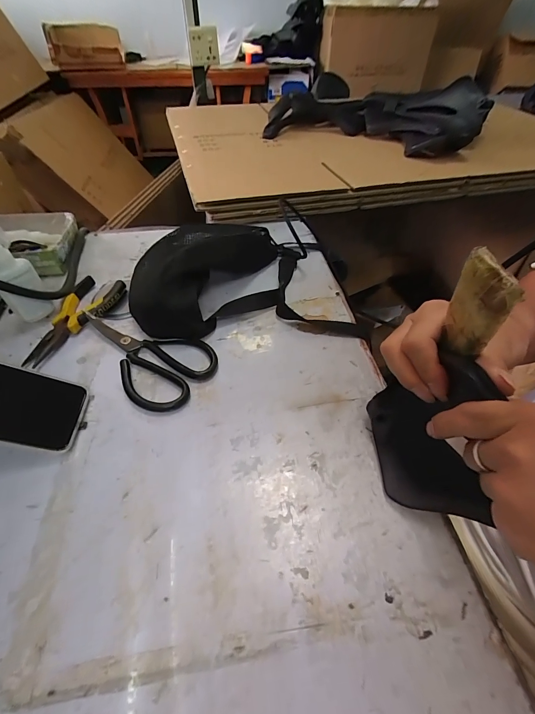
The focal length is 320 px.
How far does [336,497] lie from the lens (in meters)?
0.286

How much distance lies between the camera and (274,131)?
2.639 feet

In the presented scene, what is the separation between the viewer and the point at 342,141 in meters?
0.797

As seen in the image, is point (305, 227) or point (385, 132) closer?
point (305, 227)

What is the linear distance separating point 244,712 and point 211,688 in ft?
0.079

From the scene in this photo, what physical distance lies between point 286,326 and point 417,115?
70.2 centimetres

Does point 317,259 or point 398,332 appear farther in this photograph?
point 317,259

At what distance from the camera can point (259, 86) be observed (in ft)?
7.228

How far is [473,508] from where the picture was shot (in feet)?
0.807

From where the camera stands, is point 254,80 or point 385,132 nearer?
point 385,132

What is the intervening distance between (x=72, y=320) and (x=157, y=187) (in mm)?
698

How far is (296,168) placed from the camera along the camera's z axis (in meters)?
0.792

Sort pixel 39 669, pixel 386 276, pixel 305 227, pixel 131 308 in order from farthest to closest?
pixel 386 276 > pixel 305 227 > pixel 131 308 > pixel 39 669

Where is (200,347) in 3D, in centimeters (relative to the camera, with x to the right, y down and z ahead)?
(-8.2, -1.1, 39.8)

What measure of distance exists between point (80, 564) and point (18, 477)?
0.106m

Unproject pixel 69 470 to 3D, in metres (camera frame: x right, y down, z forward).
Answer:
(-0.185, 0.105, 0.301)

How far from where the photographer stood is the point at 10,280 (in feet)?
1.248

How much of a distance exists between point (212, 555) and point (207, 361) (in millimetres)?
198

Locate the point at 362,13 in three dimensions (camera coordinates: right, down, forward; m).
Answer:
(0.570, -2.059, 1.937)

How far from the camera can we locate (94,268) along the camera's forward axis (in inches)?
19.91

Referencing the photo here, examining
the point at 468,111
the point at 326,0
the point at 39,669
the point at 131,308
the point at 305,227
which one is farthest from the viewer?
the point at 326,0

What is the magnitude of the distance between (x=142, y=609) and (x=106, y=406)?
0.189m

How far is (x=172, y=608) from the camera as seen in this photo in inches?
9.24
